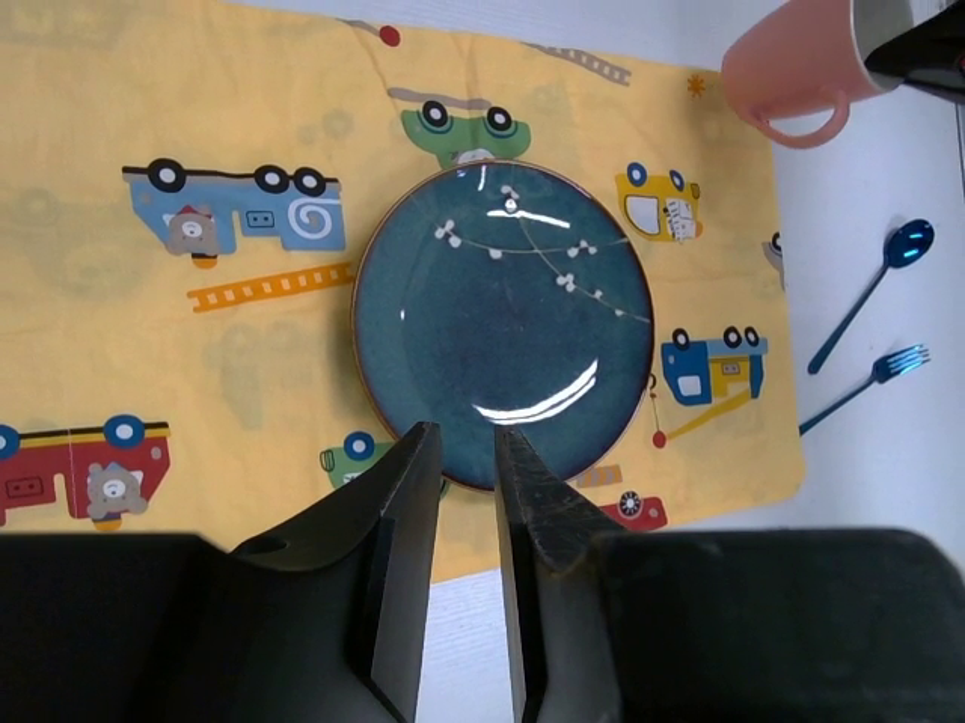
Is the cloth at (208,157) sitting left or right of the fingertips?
left
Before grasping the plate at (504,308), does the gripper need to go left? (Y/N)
N
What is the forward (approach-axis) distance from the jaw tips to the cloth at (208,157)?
0.22 m
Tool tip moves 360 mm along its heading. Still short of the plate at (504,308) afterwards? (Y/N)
N
